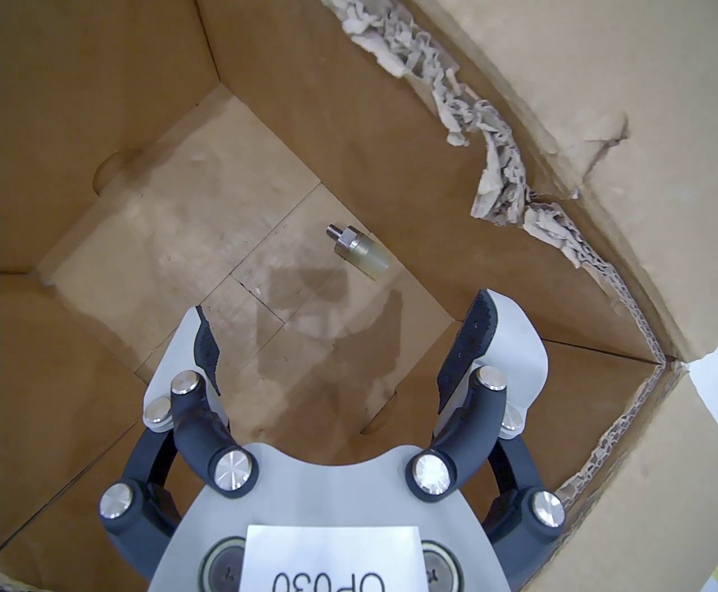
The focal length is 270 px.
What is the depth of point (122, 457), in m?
0.155
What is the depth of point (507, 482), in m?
0.071
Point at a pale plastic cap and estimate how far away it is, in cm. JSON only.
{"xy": [359, 252], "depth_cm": 21.5}
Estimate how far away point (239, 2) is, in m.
0.110
